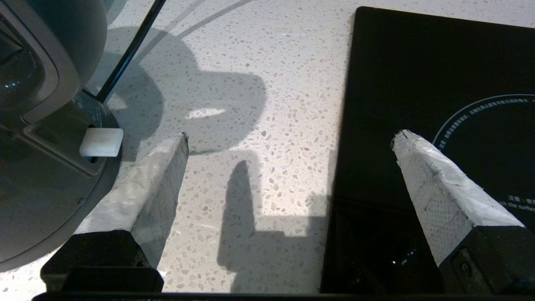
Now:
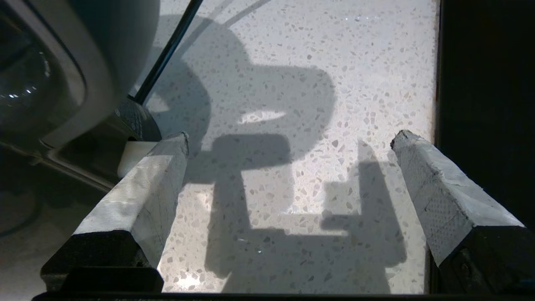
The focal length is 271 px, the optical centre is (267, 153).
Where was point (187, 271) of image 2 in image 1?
hidden
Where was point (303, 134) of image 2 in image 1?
[238, 126]
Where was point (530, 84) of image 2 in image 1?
[411, 88]
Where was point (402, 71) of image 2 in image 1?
[320, 77]
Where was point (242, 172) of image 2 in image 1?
[188, 157]
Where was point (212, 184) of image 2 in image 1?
hidden
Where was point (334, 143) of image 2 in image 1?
[263, 133]
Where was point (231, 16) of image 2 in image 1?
[184, 29]
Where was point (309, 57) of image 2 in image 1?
[247, 65]
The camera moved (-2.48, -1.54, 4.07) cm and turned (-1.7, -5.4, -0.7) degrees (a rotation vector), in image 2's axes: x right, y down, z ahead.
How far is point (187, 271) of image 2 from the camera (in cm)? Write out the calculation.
In image 1: hidden, so can't triangulate
Depth by eye ≈ 14.3 cm
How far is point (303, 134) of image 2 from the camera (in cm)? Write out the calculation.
In image 1: (238, 126)
Lens distortion: small
With the camera's turn undone = (238, 126) rotated by (1.7, 5.4, 0.7) degrees = (264, 118)
Disparity in x = 264 - 303 = -39 px
Pixels from centre = 264 - 267 = -3 px
Depth = (focal length * move right - pixels from centre * move ahead) / disparity = (271 * (-2.48) - (-3) * 4.07) / (-39) = (-672.08 - (-12.21)) / (-39) = -659.87 / (-39) = 16.9 cm
